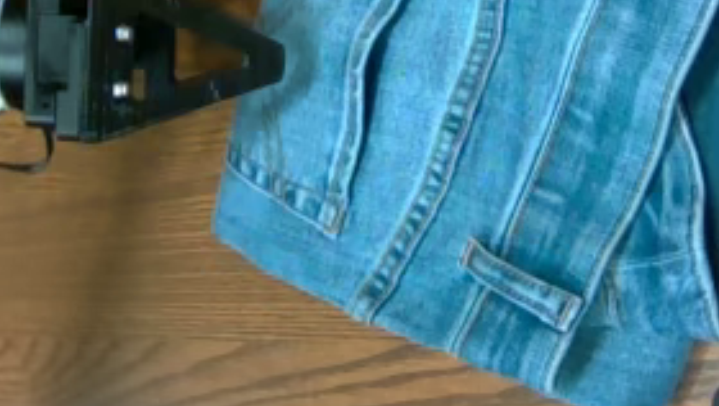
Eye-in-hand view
From the viewpoint of this photo, point x=597, y=211 is 29 centimeters away.
Measured in 3D, the distance from point x=502, y=32 to point x=314, y=204 is 11 centimeters.
The camera is separated from point x=568, y=3 by 28 centimeters.
